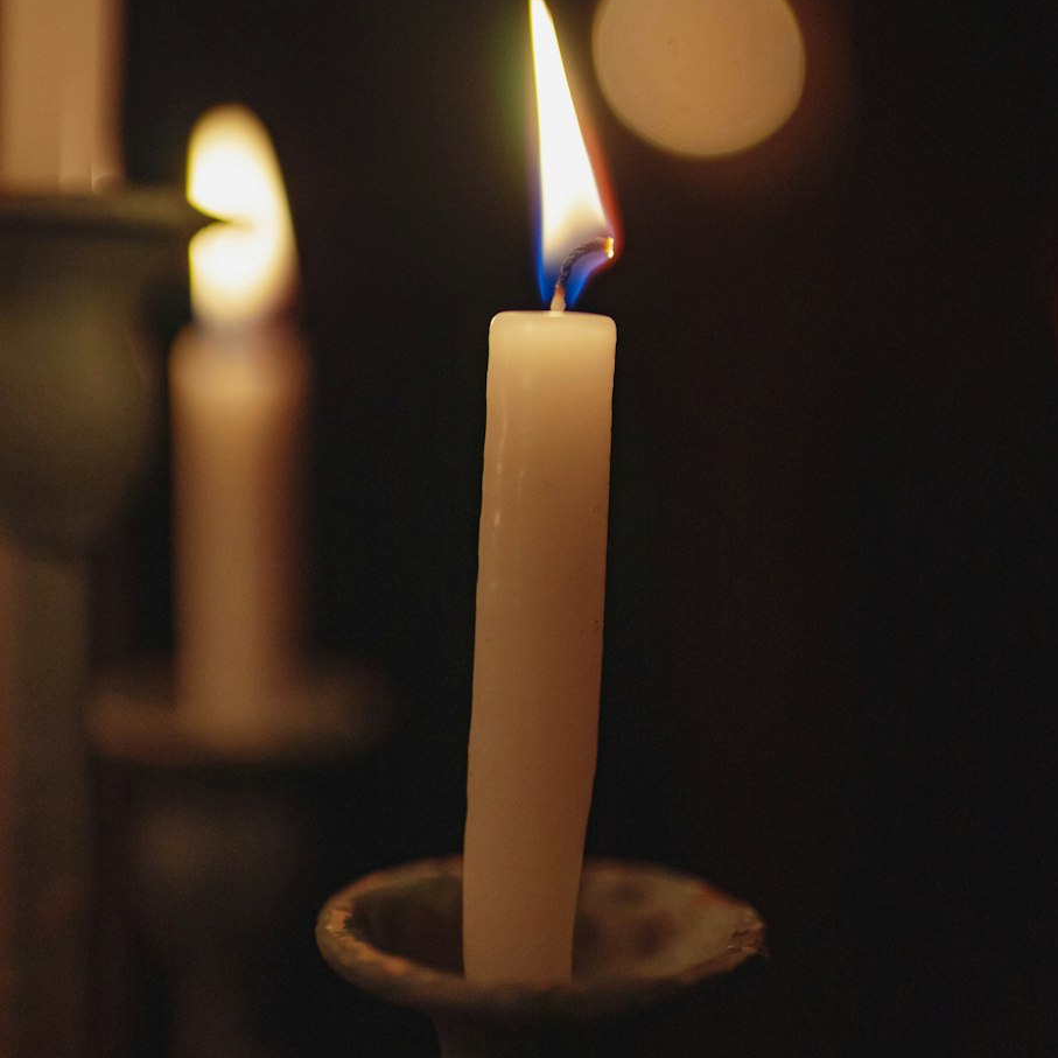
When pixel (965, 654) and the wax-coated holder rim near (524, 997) are compared by camera distance, the farther is pixel (965, 654).
The distance from the camera to the candle flame near (566, 175) is 293 mm.
Depth-wise, of pixel (1001, 299) and pixel (36, 491), the nearer is pixel (36, 491).
Pixel (70, 504) sits 315 mm from the camera.
Straight-line distance, the candle flame near (566, 175) to the wax-coated holder rim near (524, 997): 103 mm.
Straight-line distance, pixel (70, 504) to pixel (36, 491): 5 mm.
Taking depth into account, pixel (965, 654) and pixel (1001, 299) are 67 mm apart.
